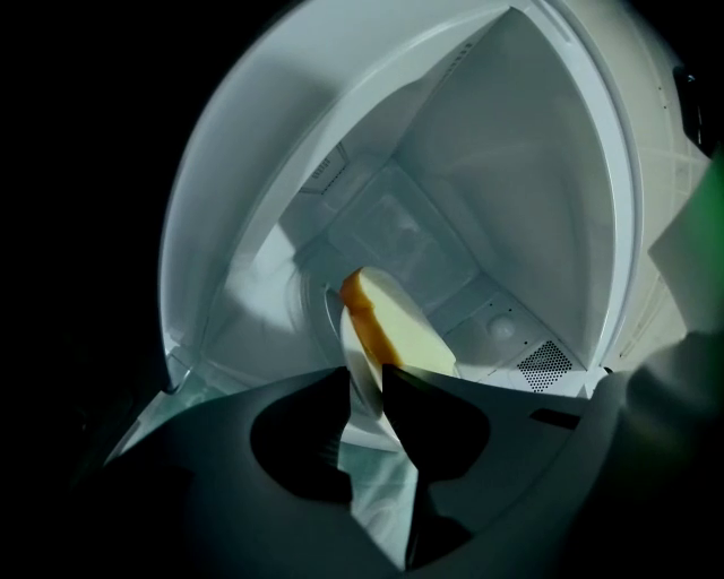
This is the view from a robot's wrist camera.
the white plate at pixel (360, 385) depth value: 3.7 in
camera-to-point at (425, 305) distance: 13.4 in
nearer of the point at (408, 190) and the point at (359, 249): the point at (408, 190)
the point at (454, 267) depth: 11.9 in
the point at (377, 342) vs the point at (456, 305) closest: the point at (377, 342)
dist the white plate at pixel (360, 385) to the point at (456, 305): 10.9 in
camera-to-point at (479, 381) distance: 7.4 in
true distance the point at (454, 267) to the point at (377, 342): 10.5 in
